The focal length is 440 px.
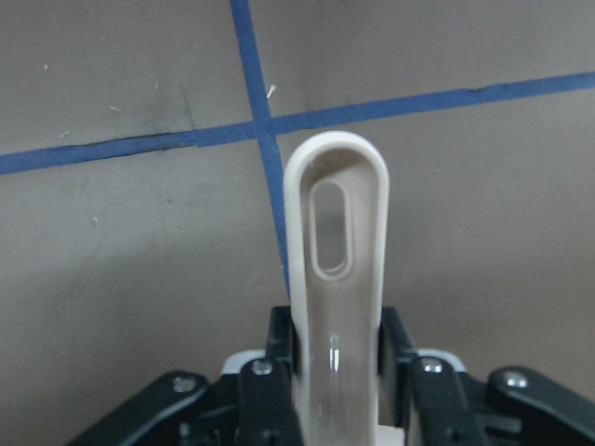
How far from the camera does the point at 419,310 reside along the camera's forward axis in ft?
0.809

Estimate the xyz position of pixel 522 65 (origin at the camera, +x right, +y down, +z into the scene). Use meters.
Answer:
(0.130, -0.094, 0.260)

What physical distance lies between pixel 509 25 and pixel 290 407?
0.264 meters

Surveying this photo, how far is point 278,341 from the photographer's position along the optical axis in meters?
0.128

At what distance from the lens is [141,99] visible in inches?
9.16

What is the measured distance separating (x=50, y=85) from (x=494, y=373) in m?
0.243

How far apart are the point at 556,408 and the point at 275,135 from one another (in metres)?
0.187

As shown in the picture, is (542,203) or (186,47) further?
(542,203)

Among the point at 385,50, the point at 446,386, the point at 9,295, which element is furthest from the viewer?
the point at 385,50

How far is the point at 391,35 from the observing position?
0.823ft

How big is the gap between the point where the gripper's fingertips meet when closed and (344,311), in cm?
0.7

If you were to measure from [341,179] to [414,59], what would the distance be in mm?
139

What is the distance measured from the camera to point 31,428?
0.220m

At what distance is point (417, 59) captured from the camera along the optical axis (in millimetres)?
252

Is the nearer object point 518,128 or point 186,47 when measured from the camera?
point 186,47

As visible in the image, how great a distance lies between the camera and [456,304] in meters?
0.249

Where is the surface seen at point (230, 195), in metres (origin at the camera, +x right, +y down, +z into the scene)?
(-0.041, -0.014, 0.236)

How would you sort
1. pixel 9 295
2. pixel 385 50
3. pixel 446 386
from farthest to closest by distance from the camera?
pixel 385 50 → pixel 9 295 → pixel 446 386

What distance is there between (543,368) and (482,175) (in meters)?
0.119

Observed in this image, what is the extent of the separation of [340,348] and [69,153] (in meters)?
0.173

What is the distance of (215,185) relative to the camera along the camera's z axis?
0.773 ft

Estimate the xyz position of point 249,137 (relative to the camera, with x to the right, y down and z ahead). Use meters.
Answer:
(-0.030, -0.047, 0.239)

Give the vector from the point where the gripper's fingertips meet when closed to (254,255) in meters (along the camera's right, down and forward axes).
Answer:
(-0.039, -0.021, 0.077)

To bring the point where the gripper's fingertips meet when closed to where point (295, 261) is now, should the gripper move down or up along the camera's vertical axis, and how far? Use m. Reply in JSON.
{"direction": "up", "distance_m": 0.026}

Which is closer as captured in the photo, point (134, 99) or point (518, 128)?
point (134, 99)

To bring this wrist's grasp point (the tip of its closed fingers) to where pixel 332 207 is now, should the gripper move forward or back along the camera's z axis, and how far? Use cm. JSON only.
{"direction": "forward", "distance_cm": 8.1}

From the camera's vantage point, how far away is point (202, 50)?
0.779 ft
